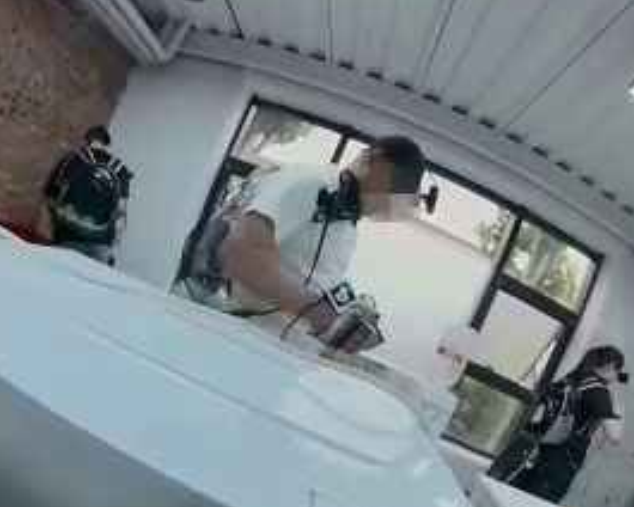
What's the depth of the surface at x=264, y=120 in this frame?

The distance from the camera to the surface at x=264, y=120 is 341.0 cm.

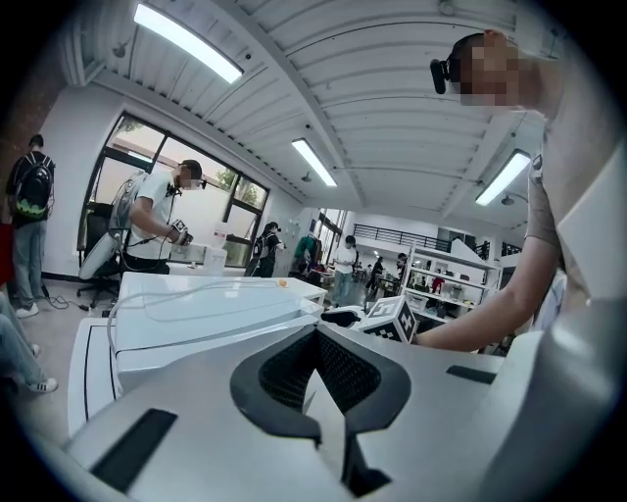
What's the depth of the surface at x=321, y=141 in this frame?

The distance from the camera to the surface at x=321, y=141 is 200.6 cm.

